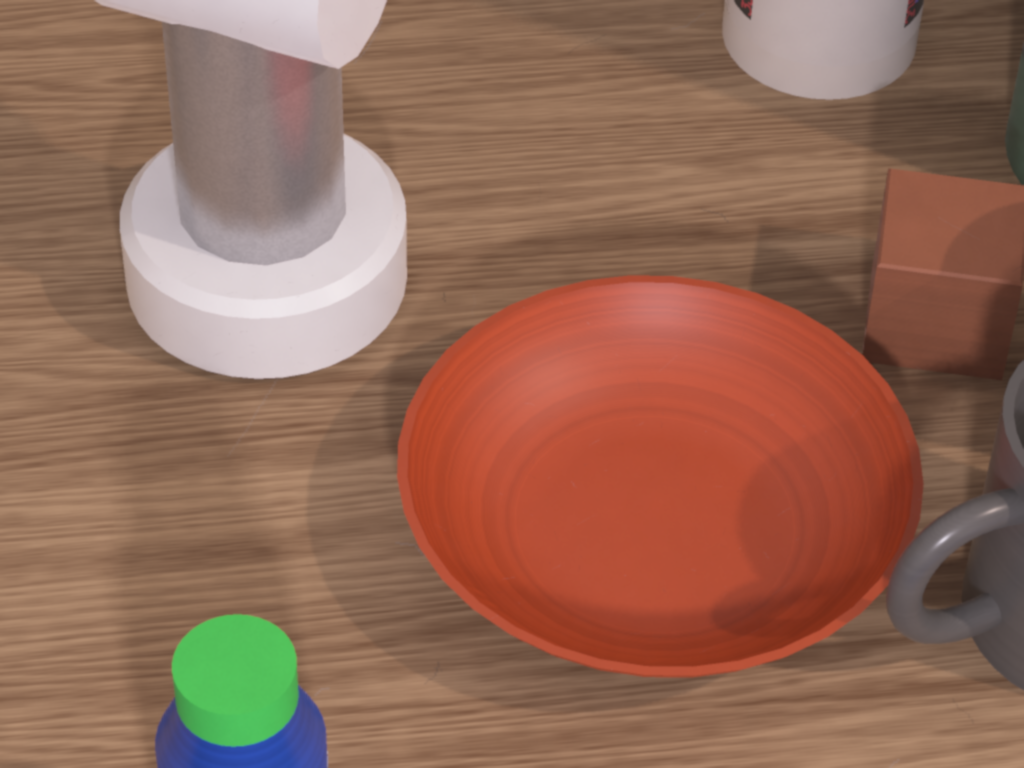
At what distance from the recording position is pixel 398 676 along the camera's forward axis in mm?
812

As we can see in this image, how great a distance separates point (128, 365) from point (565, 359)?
0.451ft

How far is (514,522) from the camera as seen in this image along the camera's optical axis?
2.773 ft

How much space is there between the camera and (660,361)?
0.879 metres

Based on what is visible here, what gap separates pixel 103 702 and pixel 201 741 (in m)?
0.122

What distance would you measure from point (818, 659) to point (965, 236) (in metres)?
0.145

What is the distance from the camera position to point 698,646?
0.811m

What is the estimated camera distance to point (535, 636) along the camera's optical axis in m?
0.784

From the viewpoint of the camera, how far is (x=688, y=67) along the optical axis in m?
0.990

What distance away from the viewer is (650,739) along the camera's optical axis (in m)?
0.799

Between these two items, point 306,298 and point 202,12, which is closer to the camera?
point 202,12

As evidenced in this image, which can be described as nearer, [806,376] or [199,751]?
[199,751]

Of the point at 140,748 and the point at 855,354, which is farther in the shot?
the point at 855,354

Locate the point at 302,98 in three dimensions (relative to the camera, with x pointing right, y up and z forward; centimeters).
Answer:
(-6.1, 8.3, 82.8)

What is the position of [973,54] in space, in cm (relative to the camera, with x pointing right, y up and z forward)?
(16.2, 11.6, 99.8)

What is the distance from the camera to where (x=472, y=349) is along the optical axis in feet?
2.819

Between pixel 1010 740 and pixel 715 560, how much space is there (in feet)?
0.330

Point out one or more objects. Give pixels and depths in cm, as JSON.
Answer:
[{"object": "block", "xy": [946, 274], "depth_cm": 86.3}, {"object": "bowl", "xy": [659, 475], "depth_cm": 85.9}]
